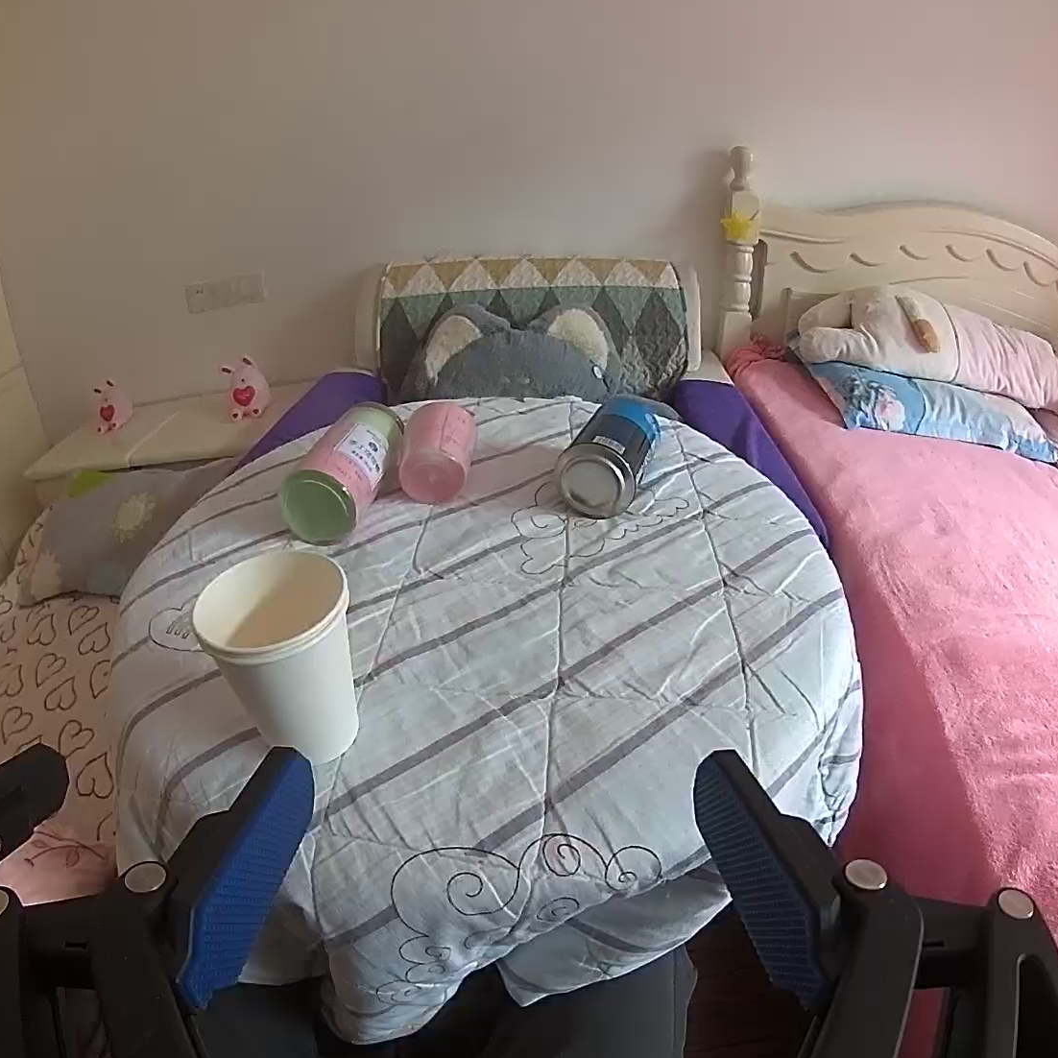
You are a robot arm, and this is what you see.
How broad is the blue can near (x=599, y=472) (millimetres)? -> About 57 mm.
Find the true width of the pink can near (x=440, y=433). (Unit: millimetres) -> About 55 mm.
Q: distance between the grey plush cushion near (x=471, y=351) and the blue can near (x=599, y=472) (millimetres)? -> About 768 mm.
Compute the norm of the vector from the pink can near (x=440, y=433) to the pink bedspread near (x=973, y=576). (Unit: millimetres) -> About 698 mm.
